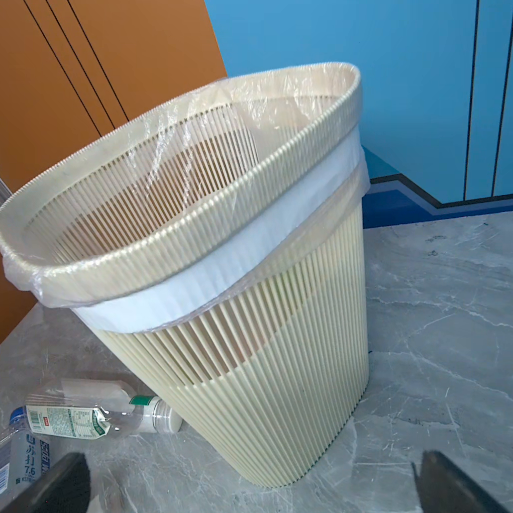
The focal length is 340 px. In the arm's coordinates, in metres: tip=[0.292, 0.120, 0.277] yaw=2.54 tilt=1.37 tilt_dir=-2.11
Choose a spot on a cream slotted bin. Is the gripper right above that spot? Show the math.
Cream slotted bin: pixel (192, 231)
Where the gripper would land: below the picture
Error right in the picture ≈ -0.015 m
Error up in the picture ≈ 0.082 m
Picture right, in the arm's axes = (cos(yaw), sin(yaw)) = (cos(2.54), sin(2.54)) = (-0.824, 0.566)
Picture up, in the arm's axes = (-sin(yaw), cos(yaw)) = (-0.566, -0.824)
Move = error right × picture right + error up × picture up = -0.015 × (-0.824, 0.566) + 0.082 × (-0.566, -0.824) = (-0.034, -0.076) m
Target = tip + move = (0.292, 0.120) + (-0.034, -0.076) = (0.258, 0.044) m
Length of the move = √((-0.034)² + (-0.076)²) = 0.083 m
Lined up (within 0.02 m)? 0.083 ≥ 0.02, so no
